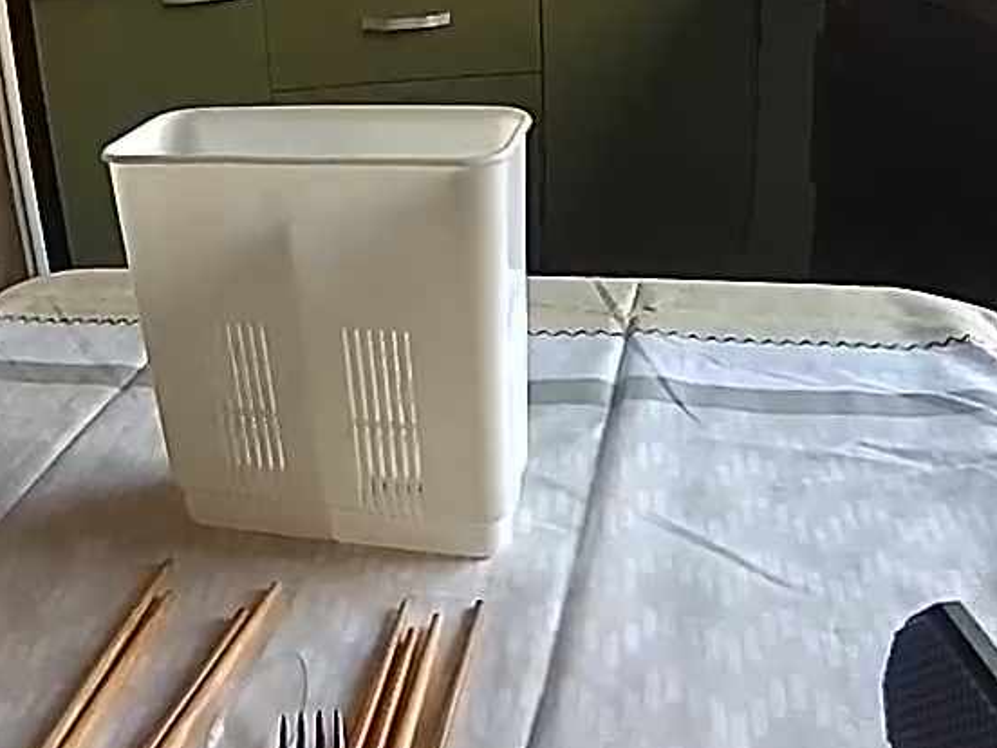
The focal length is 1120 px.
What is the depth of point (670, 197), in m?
2.02
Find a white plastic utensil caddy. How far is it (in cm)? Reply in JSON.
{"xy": [331, 264], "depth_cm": 37.0}
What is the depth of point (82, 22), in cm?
179.3
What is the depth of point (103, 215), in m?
1.95
